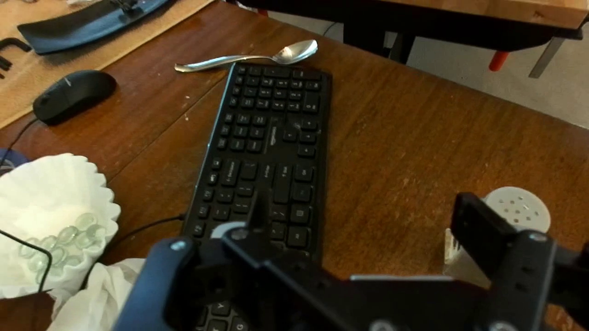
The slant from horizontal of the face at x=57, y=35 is 10 degrees.
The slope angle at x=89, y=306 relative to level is 12 degrees.
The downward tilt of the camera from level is 56 degrees.
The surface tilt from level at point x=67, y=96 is 21 degrees.
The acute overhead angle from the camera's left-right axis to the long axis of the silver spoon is 9 degrees.
